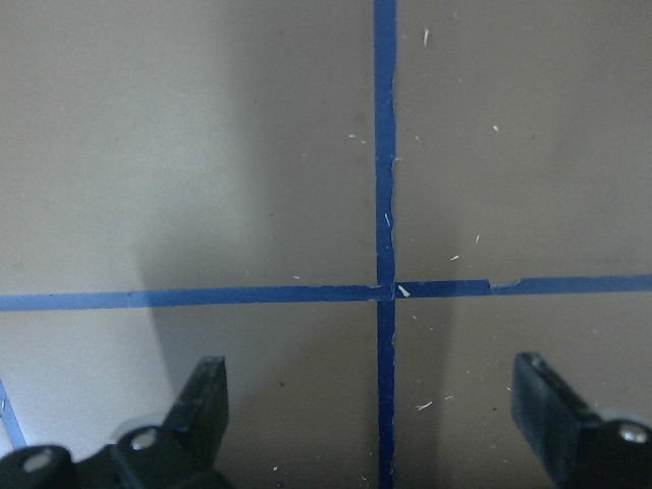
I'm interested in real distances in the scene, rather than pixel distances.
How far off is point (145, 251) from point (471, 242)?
0.170 metres

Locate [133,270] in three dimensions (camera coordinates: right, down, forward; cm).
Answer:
(-10.7, 1.5, 25.5)

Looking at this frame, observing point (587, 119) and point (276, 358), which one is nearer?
point (587, 119)

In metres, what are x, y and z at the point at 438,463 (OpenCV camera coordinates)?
(0.066, 0.138, 0.299)

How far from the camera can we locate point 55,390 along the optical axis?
289mm

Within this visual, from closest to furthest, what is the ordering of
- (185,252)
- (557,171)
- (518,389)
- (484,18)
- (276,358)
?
(518,389) → (484,18) → (557,171) → (185,252) → (276,358)

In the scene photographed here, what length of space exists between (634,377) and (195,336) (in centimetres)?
25.0

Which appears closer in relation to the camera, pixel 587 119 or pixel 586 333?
pixel 587 119

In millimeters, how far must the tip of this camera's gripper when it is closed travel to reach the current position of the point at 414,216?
99

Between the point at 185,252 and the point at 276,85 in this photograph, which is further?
the point at 185,252

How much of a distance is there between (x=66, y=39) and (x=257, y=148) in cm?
9.6

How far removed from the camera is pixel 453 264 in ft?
0.810

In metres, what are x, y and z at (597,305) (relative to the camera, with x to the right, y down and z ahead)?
(0.140, 0.033, 0.253)

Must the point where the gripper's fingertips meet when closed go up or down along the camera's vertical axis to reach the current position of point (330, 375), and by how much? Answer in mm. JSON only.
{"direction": "down", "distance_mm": 38}

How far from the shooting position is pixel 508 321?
0.848 ft

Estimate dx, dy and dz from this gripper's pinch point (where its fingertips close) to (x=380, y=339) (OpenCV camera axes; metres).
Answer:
(0.014, 0.015, 0.107)

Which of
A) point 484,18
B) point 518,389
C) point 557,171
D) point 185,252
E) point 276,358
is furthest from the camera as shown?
point 276,358

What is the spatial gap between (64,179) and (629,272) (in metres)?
0.291

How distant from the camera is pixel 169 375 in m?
0.281

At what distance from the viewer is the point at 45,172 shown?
0.778 feet

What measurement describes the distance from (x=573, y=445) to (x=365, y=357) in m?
0.175

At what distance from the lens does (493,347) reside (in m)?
0.265

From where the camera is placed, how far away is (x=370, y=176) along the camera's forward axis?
0.231 metres

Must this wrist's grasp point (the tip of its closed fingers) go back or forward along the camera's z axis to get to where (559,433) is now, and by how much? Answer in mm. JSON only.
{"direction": "back", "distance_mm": 48}

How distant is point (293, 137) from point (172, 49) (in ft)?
0.216

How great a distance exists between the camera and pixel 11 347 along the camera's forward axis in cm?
27.9

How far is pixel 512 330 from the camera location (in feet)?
0.855
